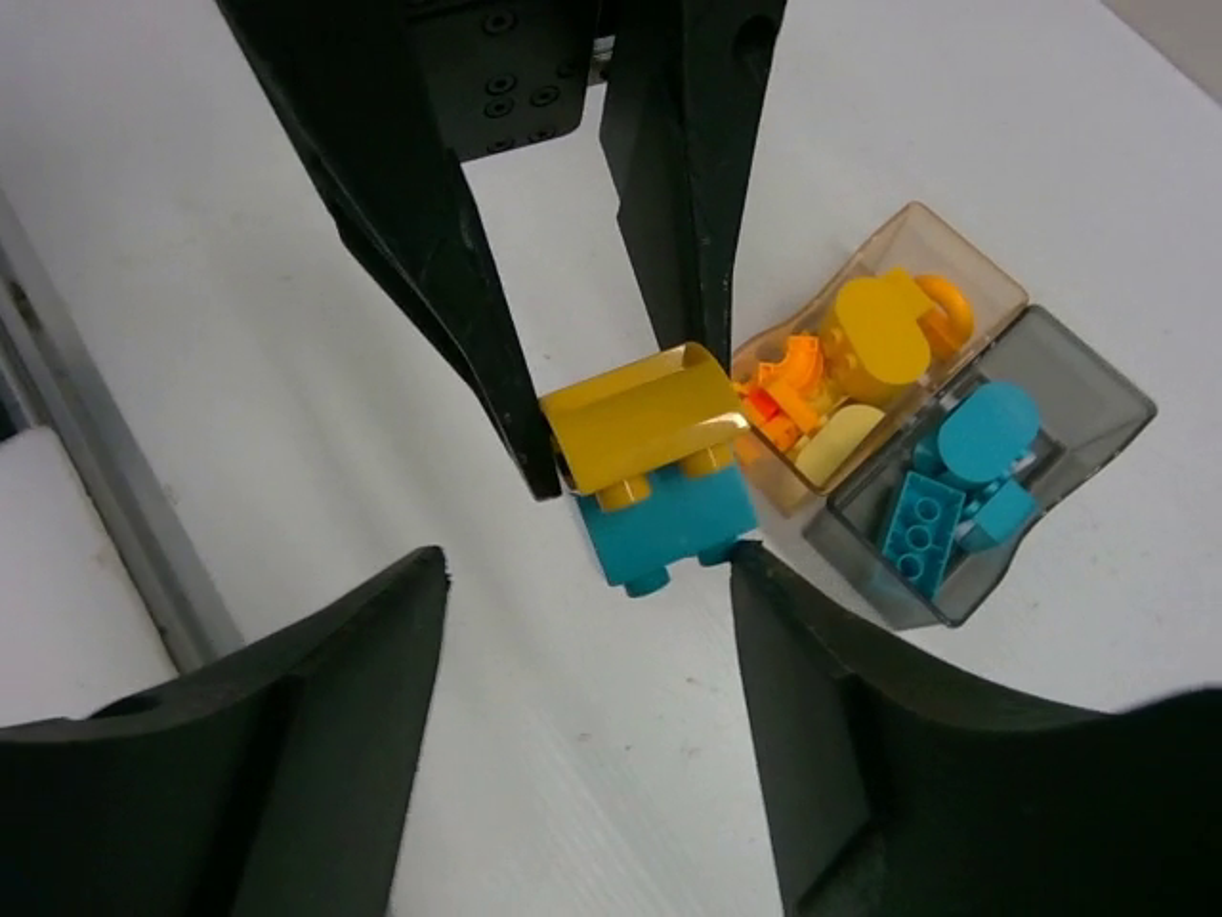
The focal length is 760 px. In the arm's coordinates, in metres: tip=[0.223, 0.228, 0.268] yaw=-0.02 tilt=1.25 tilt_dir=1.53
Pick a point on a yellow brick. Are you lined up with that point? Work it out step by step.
Yellow brick: at (640, 430)
Where the gripper would land if it went straight down: (588, 561)
Gap right in the image ≈ 0.009 m
Gap up in the image ≈ 0.016 m
Image right, in the arm's axes = (cos(yaw), sin(yaw)) = (cos(-0.02), sin(-0.02)) = (1.000, -0.020)
Image up, in the arm's axes = (-sin(yaw), cos(yaw)) = (0.020, 1.000)
Move = gap right · image right + gap up · image up = 0.009 · (1.000, -0.020) + 0.016 · (0.020, 1.000) = (0.009, 0.016) m
Goal = tip + move = (0.223, 0.228) + (0.009, 0.016) = (0.232, 0.244) m
Distance to move = √(0.009² + 0.016²) = 0.018 m
Lined up (within 0.02 m)? 0.018 < 0.02, so yes
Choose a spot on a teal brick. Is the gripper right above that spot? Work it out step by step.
Teal brick: at (669, 526)
Where the gripper would land if it went straight down: (588, 561)
Gap right in the image ≈ 0.015 m
Gap up in the image ≈ 0.003 m
Image right, in the arm's axes = (cos(yaw), sin(yaw)) = (cos(-0.02), sin(-0.02)) = (1.000, -0.020)
Image up, in the arm's axes = (-sin(yaw), cos(yaw)) = (0.020, 1.000)
Move = gap right · image right + gap up · image up = 0.015 · (1.000, -0.020) + 0.003 · (0.020, 1.000) = (0.015, 0.003) m
Goal = tip + move = (0.223, 0.228) + (0.015, 0.003) = (0.238, 0.231) m
Distance to move = √(0.015² + 0.003²) = 0.015 m
Lined up (within 0.02 m)? 0.015 < 0.02, so yes
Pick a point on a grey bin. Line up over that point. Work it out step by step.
Grey bin: at (1117, 402)
Where the gripper would land if it went straight down: (588, 561)
Gap right in the image ≈ 0.268 m
Gap up in the image ≈ 0.127 m
Image right, in the arm's axes = (cos(yaw), sin(yaw)) = (cos(-0.02), sin(-0.02)) = (1.000, -0.020)
Image up, in the arm's axes = (-sin(yaw), cos(yaw)) = (0.020, 1.000)
Move = gap right · image right + gap up · image up = 0.268 · (1.000, -0.020) + 0.127 · (0.020, 1.000) = (0.271, 0.122) m
Goal = tip + move = (0.223, 0.228) + (0.271, 0.122) = (0.494, 0.350) m
Distance to move = √(0.271² + 0.122²) = 0.297 m
Already lined up (within 0.02 m)? 0.297 ≥ 0.02, so no
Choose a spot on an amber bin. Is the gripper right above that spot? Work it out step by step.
Amber bin: at (925, 245)
Where the gripper would land if it went straight down: (588, 561)
Gap right in the image ≈ 0.184 m
Gap up in the image ≈ 0.221 m
Image right, in the arm's axes = (cos(yaw), sin(yaw)) = (cos(-0.02), sin(-0.02)) = (1.000, -0.020)
Image up, in the arm's axes = (-sin(yaw), cos(yaw)) = (0.020, 1.000)
Move = gap right · image right + gap up · image up = 0.184 · (1.000, -0.020) + 0.221 · (0.020, 1.000) = (0.188, 0.217) m
Goal = tip + move = (0.223, 0.228) + (0.188, 0.217) = (0.411, 0.445) m
Distance to move = √(0.188² + 0.217²) = 0.287 m
Lined up (within 0.02 m)? 0.287 ≥ 0.02, so no
